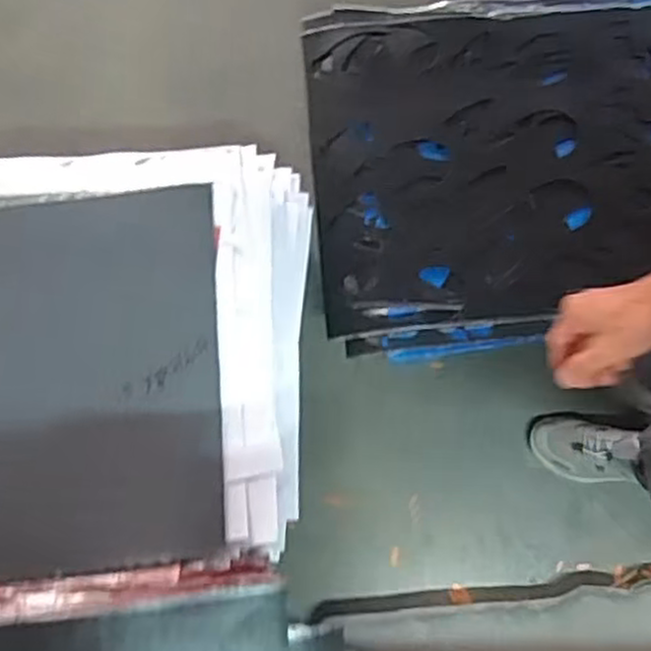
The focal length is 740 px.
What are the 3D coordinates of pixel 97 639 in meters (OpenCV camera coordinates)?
(-0.209, 0.289, 0.757)

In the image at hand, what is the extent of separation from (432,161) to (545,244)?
245 millimetres

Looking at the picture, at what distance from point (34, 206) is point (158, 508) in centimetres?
52.3

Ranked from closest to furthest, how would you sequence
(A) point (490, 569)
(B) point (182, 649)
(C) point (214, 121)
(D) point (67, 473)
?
1. (B) point (182, 649)
2. (D) point (67, 473)
3. (A) point (490, 569)
4. (C) point (214, 121)

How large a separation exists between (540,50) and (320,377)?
72.5cm

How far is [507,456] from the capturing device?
138.6 cm

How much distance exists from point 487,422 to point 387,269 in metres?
0.369

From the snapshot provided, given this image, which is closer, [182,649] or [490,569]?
[182,649]

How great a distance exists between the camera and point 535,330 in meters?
1.230

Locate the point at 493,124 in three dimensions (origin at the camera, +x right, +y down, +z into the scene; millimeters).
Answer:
(301, -360, 1278)

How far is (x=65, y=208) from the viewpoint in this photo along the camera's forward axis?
1237mm

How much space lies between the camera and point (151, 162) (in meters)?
1.285

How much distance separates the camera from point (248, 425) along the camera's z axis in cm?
118.5

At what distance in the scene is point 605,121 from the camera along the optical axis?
4.134 ft

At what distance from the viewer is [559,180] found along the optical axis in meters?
1.256

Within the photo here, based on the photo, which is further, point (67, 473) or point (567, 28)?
point (567, 28)

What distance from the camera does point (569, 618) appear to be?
1254mm

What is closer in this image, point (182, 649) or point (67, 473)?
point (182, 649)

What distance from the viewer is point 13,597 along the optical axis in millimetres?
1091

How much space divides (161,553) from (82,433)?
203 mm

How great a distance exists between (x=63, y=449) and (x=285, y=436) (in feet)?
1.044

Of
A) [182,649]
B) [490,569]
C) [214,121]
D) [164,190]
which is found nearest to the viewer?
[182,649]

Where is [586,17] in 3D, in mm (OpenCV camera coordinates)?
(482, -570, 1286)
